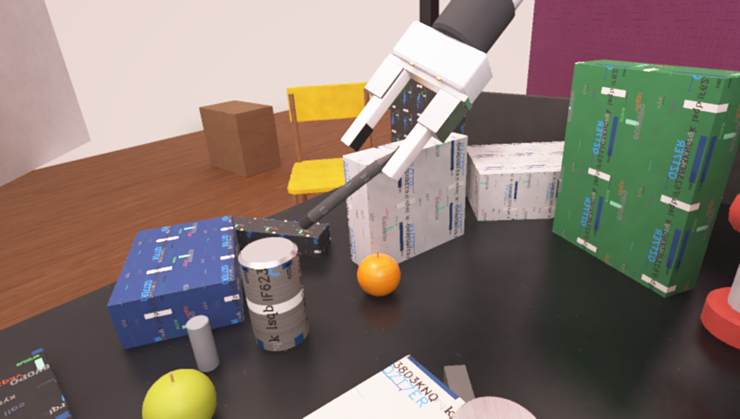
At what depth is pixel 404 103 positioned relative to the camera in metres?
0.838

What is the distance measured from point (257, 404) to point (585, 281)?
18.01 inches

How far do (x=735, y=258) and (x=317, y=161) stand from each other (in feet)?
6.204

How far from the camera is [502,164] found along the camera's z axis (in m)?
0.786

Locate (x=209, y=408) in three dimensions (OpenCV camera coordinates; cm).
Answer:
(-14.9, 18.5, 39.8)

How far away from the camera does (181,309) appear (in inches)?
20.72

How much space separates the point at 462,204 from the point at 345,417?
0.475m

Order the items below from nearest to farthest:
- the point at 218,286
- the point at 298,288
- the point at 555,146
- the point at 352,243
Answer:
the point at 298,288 → the point at 218,286 → the point at 352,243 → the point at 555,146

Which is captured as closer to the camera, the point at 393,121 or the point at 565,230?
the point at 565,230

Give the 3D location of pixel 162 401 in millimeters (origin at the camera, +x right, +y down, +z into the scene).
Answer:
(-184, 170, 380)

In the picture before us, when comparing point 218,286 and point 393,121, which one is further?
point 393,121

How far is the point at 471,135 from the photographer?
1.108 metres

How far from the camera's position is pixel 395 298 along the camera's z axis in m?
0.586

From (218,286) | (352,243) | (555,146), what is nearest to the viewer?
(218,286)

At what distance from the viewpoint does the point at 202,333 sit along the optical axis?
1.514ft

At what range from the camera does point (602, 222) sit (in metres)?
0.628

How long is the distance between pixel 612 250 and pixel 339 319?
15.97 inches

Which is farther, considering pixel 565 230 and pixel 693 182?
pixel 565 230

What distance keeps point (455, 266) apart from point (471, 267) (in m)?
0.023

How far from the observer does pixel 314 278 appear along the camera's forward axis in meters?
0.643

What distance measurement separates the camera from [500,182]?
75.4cm

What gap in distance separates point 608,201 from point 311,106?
1.775 m

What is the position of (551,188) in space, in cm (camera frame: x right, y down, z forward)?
(31.9, -3.6, 75.5)
